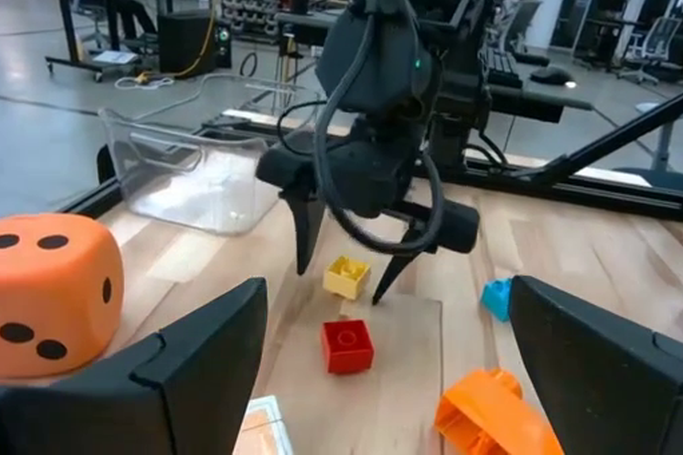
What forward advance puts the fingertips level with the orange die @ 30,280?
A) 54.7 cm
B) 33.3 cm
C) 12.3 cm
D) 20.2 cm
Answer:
C) 12.3 cm
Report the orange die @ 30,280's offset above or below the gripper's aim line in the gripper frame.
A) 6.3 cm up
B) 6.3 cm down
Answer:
B) 6.3 cm down
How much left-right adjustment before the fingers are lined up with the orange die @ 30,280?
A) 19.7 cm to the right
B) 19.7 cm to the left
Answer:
B) 19.7 cm to the left
